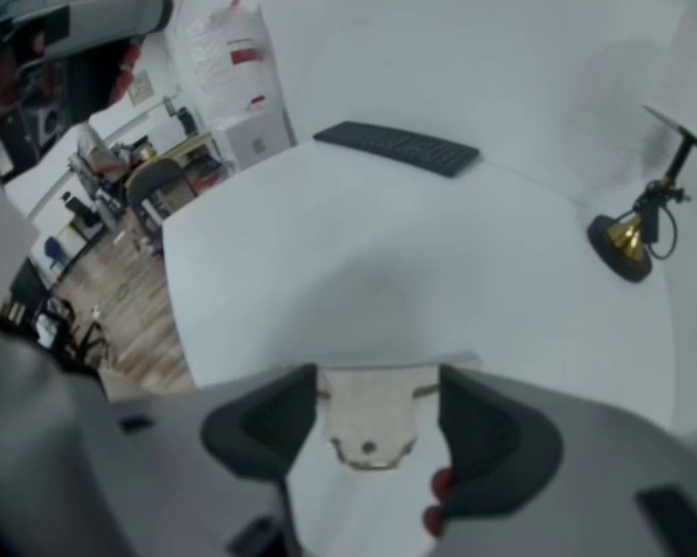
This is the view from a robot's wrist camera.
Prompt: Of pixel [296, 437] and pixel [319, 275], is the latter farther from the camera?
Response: yes

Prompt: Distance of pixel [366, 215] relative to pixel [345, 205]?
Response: 0.043 m

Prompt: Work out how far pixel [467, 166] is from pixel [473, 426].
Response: 0.449 m

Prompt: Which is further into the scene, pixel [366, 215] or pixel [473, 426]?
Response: pixel [366, 215]

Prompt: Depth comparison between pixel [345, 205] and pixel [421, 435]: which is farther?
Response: pixel [345, 205]

